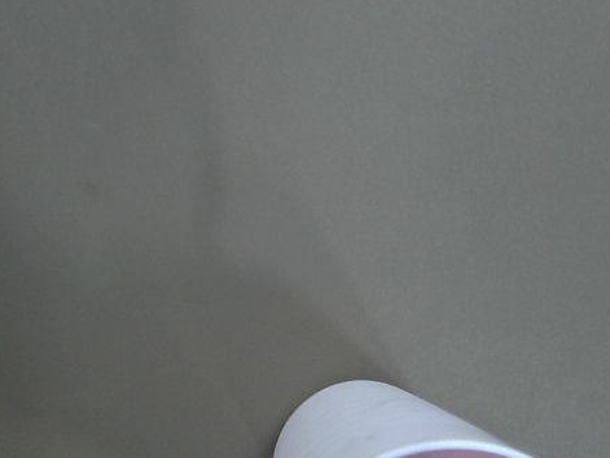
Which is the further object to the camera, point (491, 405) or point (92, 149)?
point (491, 405)

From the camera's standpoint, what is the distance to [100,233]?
198mm

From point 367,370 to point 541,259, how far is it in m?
0.07

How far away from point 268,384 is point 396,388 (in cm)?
4.1

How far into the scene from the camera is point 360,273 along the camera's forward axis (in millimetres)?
211

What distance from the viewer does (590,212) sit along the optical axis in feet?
0.73

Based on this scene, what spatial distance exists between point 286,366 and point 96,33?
4.79 inches

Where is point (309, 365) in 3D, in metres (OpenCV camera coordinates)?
(0.002, 0.045, 0.210)

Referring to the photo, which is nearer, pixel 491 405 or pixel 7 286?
pixel 7 286

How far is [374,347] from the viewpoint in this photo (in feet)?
0.70

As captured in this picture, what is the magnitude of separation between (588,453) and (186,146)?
17.2 cm

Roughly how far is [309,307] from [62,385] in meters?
0.08

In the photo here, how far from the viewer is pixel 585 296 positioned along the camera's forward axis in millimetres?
223

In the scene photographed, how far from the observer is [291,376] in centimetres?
20.9

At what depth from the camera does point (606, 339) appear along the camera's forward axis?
22.5cm

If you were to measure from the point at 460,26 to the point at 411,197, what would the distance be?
5.7 cm

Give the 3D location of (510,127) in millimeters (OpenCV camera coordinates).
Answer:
(67, -33, 217)

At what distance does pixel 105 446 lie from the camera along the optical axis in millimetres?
201

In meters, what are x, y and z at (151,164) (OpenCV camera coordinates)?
(-0.048, -0.020, 0.200)

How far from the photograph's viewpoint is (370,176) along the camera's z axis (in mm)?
211

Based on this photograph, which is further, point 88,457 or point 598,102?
point 598,102
